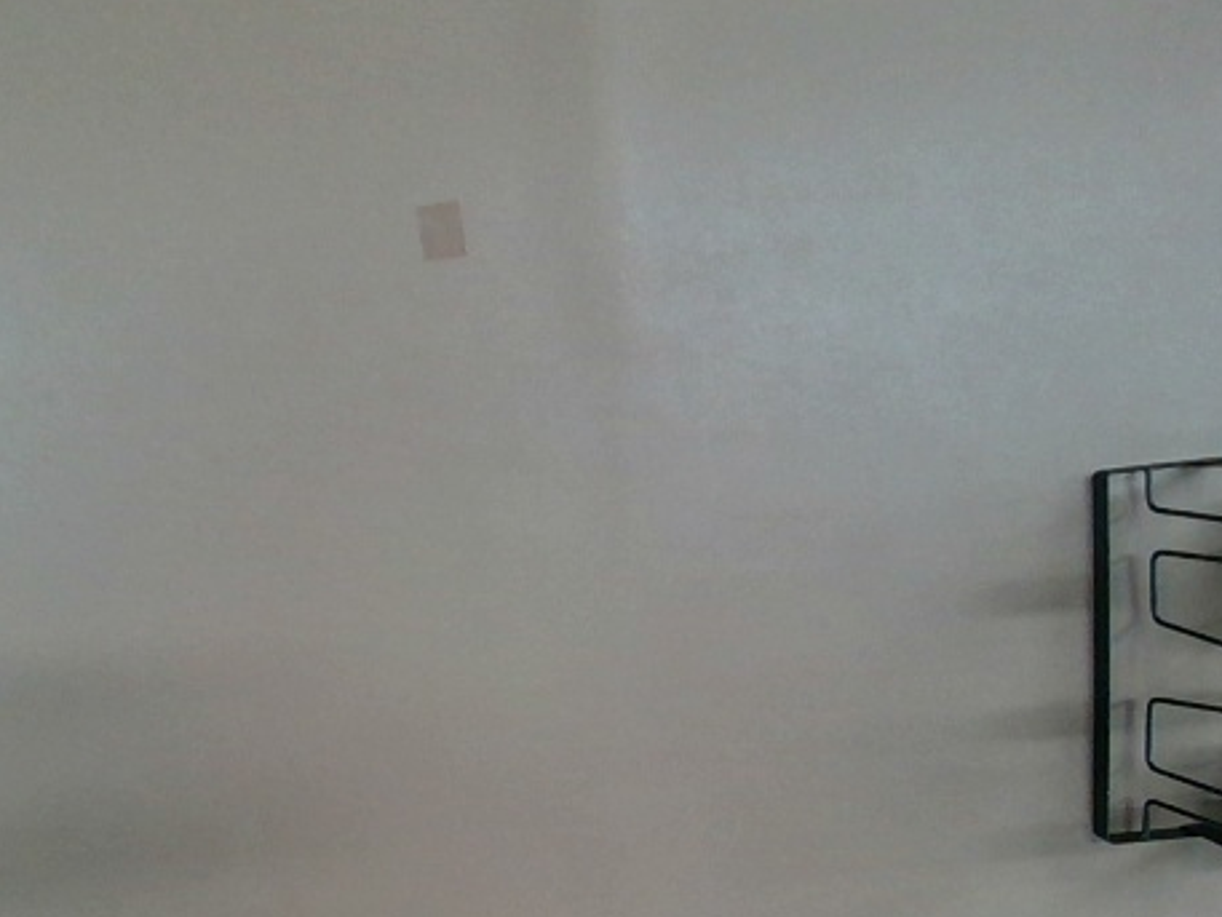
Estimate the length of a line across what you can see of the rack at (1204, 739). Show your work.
Physical size ≈ 22.8 cm
Edges: (1205, 461), (1205, 838)
Size in pixels = 838 − 461 = 377 px
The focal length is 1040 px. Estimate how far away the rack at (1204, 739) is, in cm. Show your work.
Distance from the camera = focal length × physical size / size in pixels = 1040 × 22.8 / 377 = 62.9 cm
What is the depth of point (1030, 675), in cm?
61.6
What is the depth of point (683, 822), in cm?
62.1
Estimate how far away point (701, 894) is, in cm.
62.8
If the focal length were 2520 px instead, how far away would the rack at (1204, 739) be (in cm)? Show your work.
Distance from the camera = focal length × physical size / size in pixels = 2520 × 22.8 / 377 = 152.4 cm
